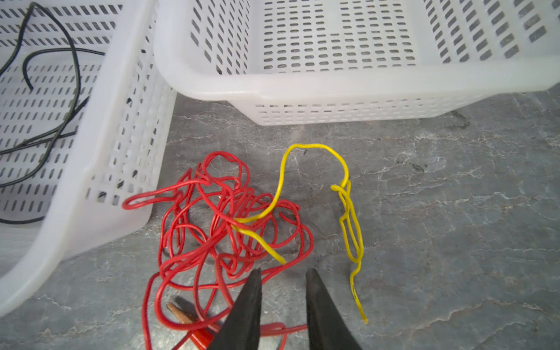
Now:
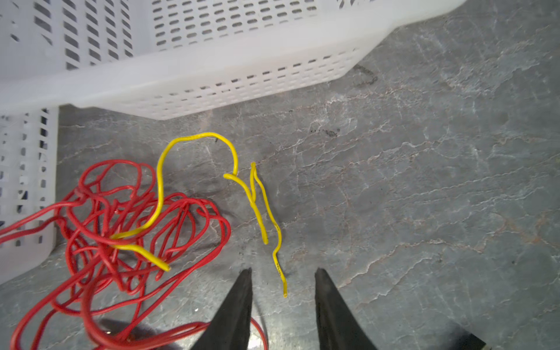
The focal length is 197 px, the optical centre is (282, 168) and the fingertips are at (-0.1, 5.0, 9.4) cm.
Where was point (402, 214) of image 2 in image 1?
[491, 266]
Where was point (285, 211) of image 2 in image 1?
[365, 234]
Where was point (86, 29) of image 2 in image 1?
[217, 36]
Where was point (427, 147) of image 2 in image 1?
[522, 201]
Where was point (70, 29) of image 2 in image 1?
[209, 34]
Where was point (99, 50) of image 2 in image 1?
[222, 55]
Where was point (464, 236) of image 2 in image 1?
out of view
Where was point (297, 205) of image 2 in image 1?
[378, 231]
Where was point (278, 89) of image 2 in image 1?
[374, 117]
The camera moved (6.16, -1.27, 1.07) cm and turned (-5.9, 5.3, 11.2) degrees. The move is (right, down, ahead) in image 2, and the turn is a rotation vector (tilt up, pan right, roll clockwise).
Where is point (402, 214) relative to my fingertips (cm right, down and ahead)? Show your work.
In image 1: (491, 266)
Lens distortion: small
With the camera's turn undone = (491, 266) rotated by (5.9, -5.3, -11.2) degrees = (461, 200)
Shift in x = 461 − 402 = 59 px
Pixels from centre = 461 − 282 = 179 px
Depth = (focal length × move right − pixels from centre × move ahead) ÷ shift = (197 × 6.16 − 179 × 1.07) ÷ 59 = (1213.52 − 191.53) ÷ 59 = 1021.99 ÷ 59 = 17.3 cm
Right of the camera ≈ 10.5 cm
Down from the camera ≈ 3.8 cm
From the fingertips = (right, down, depth) − fingertips = (10.5, 3.8, 17.3) − (-0.1, 5.0, 9.4) = (10.6, -1.2, 7.9) cm
Would the fingertips close on that exact spot? no
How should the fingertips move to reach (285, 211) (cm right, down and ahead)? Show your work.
In image 1: (365, 234)
Lens distortion: small
With the camera's turn undone = (365, 234) rotated by (5.9, -5.3, -11.2) degrees = (351, 196)
Shift in x = 351 − 285 = 66 px
Pixels from centre = 351 − 282 = 69 px
Depth = (focal length × move right − pixels from centre × move ahead) ÷ shift = (197 × 6.16 − 69 × 1.07) ÷ 66 = (1213.52 − 73.83) ÷ 66 = 1139.69 ÷ 66 = 17.3 cm
Right of the camera ≈ 0.3 cm
Down from the camera ≈ 3.6 cm
From the fingertips = (right, down, depth) − fingertips = (0.3, 3.6, 17.3) − (-0.1, 5.0, 9.4) = (0.4, -1.4, 7.9) cm
Would the fingertips close on that exact spot? no
